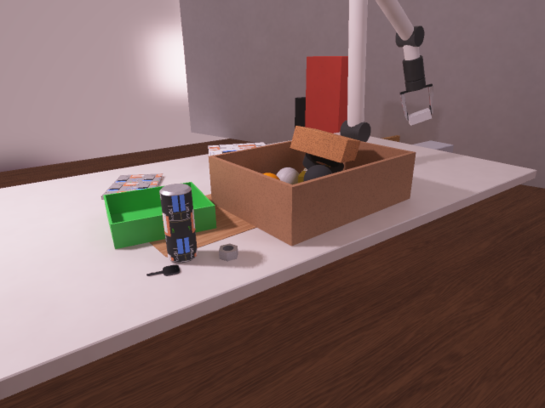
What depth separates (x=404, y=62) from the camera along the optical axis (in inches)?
50.80

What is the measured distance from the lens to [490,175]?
1.136 m

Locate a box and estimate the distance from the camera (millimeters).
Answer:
(419, 116), 1376 millimeters

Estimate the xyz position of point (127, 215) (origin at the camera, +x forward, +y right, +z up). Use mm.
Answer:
(871, -333, -26)

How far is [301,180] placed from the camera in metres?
0.932

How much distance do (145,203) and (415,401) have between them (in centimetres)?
123.3

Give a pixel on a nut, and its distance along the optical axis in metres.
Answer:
(228, 252), 0.677 metres

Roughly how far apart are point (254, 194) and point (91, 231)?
0.354 m

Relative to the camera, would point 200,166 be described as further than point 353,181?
Yes

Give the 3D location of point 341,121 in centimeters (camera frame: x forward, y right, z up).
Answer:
(228.0, 41.2, 49.4)

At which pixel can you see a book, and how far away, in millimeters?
(134, 183), 1073 millimeters

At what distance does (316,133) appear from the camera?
2.770ft

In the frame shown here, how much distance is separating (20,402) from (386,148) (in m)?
1.604

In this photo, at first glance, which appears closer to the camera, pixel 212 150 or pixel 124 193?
pixel 124 193

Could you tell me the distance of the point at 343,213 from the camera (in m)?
0.803

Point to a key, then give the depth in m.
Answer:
[167,270], 0.646 m

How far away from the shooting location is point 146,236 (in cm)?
74.5

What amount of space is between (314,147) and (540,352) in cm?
153.9

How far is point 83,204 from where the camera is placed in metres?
0.951

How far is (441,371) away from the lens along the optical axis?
5.101 ft

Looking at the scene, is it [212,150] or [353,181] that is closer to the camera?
[353,181]
